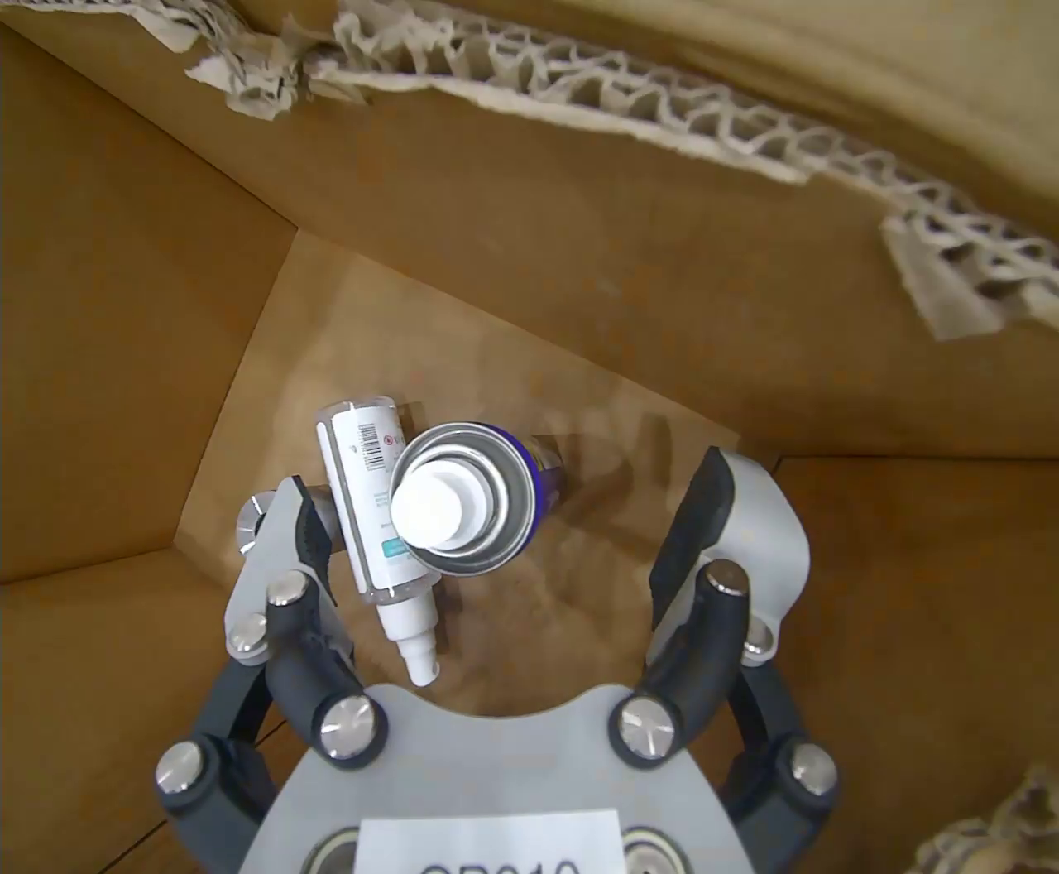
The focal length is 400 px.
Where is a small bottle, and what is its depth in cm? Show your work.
Location: (371, 506)
Edges: (351, 401), (424, 683)
Apparent span = √((424 - 351)² + (683 - 401)²) = 291 px
Actual span ≈ 14.0 cm
Depth = focal length × actual span / apparent span = 400 × 14.0 / 291 = 19.2 cm
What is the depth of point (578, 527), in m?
0.201
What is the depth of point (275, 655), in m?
0.069
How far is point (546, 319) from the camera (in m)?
0.170
